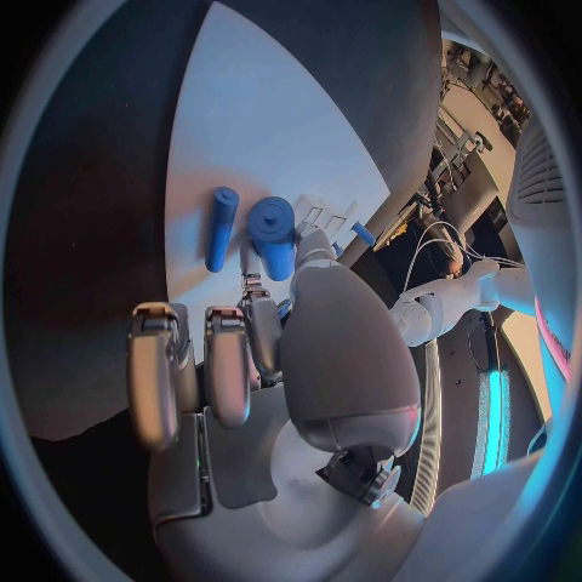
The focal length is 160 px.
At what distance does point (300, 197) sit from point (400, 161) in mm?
229

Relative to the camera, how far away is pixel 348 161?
0.13 m

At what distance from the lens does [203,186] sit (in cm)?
7.4

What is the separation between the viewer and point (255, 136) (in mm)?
71

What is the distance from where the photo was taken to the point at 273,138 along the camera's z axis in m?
0.08

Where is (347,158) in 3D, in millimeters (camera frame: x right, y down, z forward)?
(57, -100, 128)

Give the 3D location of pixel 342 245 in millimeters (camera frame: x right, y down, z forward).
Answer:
(116, -74, 321)

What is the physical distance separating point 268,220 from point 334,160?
0.08 metres

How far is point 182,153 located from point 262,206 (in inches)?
2.46

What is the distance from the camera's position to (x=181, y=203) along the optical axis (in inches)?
2.82

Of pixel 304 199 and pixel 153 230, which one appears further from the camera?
pixel 304 199

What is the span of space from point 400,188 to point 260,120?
0.42 meters

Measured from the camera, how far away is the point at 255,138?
72 millimetres

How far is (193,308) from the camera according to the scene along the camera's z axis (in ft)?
0.49

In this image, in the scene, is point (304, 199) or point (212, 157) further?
point (304, 199)

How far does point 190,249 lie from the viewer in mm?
99

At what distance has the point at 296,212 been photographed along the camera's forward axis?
0.14 meters

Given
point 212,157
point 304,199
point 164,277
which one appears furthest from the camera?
point 304,199

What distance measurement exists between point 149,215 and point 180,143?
0.115ft

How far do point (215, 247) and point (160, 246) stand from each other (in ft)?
0.12

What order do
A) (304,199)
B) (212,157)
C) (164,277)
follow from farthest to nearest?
1. (304,199)
2. (164,277)
3. (212,157)

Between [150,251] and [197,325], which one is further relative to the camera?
[197,325]

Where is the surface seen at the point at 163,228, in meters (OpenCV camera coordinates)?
(-0.072, -0.029, 0.076)
